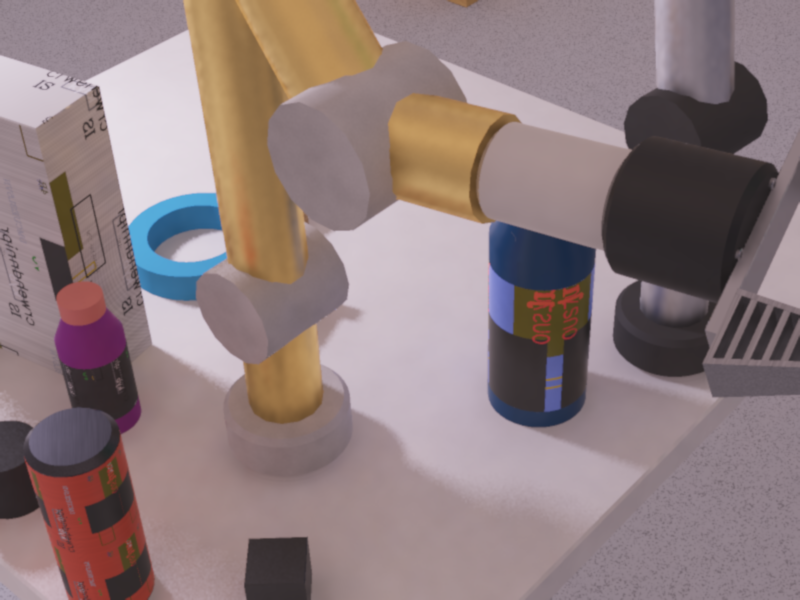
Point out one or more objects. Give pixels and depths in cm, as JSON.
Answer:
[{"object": "can", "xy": [89, 505], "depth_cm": 73.2}, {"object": "cube", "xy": [278, 569], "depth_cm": 78.1}]

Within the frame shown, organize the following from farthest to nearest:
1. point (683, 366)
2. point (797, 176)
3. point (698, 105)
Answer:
point (683, 366), point (698, 105), point (797, 176)

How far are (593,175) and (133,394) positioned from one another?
18.59 inches

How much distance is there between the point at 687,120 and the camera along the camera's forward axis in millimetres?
814

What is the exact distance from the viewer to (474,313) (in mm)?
1010

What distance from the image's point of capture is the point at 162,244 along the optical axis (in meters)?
1.09

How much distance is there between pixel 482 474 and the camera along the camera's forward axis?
2.892 ft

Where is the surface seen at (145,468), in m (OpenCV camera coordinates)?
(-0.172, 0.114, 0.897)

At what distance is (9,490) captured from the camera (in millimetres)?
850

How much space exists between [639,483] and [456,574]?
14.3 centimetres

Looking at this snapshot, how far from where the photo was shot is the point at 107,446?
727 millimetres

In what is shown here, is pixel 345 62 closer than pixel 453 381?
Yes

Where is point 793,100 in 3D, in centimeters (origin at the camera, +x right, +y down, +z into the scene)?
(71.4, -36.2, 241.4)

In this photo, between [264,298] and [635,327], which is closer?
[264,298]

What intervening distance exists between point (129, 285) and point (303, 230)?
0.20 metres

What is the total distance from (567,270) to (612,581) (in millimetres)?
850

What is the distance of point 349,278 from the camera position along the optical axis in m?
1.05

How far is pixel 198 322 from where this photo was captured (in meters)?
1.01
